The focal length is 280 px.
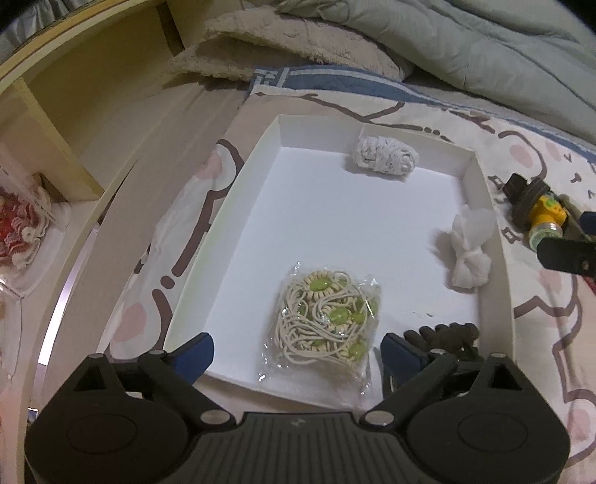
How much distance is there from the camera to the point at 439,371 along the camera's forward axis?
0.079 metres

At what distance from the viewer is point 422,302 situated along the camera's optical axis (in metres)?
0.243

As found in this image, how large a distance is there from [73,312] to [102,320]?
2.73 inches

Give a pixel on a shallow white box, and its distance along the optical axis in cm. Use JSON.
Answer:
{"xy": [484, 196], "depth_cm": 25.7}

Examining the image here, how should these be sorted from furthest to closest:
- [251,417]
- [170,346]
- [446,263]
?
[446,263] > [170,346] > [251,417]

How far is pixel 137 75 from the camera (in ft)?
1.763

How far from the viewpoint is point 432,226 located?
0.935 feet

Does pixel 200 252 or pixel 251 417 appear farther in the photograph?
pixel 200 252

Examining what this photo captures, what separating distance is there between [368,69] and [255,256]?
1.378ft

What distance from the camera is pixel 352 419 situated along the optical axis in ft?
0.200

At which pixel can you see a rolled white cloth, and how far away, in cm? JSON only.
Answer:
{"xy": [385, 154], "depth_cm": 29.5}

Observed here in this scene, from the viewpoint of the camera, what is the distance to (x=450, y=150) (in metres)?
0.296

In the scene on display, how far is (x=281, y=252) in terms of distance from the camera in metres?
0.279

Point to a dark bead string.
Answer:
[443,333]

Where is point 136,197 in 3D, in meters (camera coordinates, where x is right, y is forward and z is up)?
(-0.240, 0.354, 0.113)

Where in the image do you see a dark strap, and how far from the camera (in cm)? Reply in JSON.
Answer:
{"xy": [526, 201], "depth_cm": 24.9}

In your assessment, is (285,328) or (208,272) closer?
(285,328)

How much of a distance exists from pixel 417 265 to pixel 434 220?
6.9 cm

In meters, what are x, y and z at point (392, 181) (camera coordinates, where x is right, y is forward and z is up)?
(0.118, 0.321, 0.115)

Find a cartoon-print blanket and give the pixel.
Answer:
[539, 290]

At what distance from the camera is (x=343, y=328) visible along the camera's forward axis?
0.685 ft

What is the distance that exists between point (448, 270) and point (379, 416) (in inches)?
9.47
